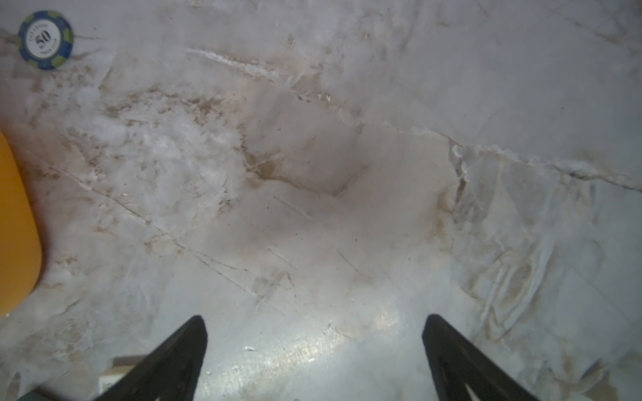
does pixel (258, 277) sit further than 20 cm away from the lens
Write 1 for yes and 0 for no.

0

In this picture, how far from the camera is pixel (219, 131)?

Pixel (219, 131) lies at roughly 16.0 cm from the camera.

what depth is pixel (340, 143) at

By my estimate, pixel (340, 143) is 15.6 cm from the camera.

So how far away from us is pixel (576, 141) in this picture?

The distance between the camera and pixel (576, 141) comes out to 15.0 cm.

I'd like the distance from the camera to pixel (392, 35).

Measured from the camera, pixel (392, 35) is 15.5 cm away.

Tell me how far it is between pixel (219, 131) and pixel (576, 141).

The distance from pixel (219, 131) to pixel (576, 141) is 24.2 cm.

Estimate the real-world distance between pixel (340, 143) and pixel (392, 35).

In the real scene, pixel (340, 143) and pixel (392, 35) are separated by 7.8 cm, point to point.

